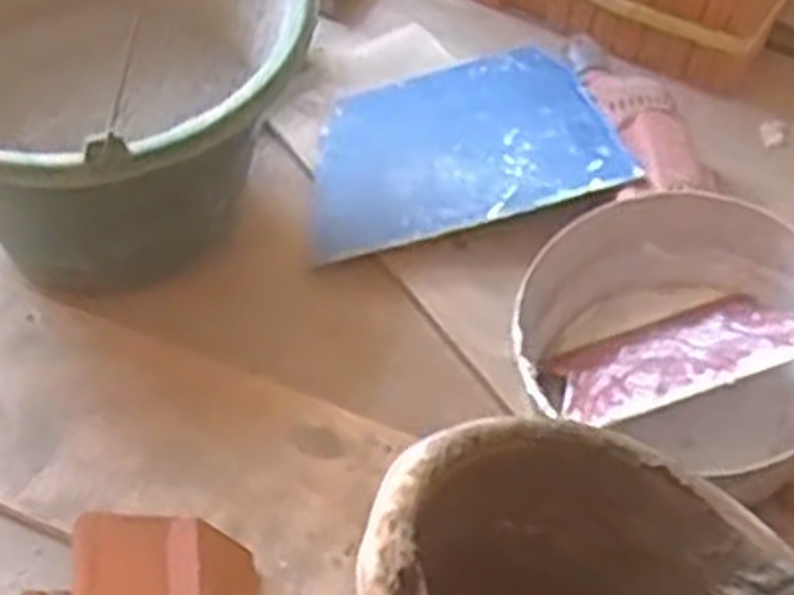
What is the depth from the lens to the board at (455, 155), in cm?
81.8
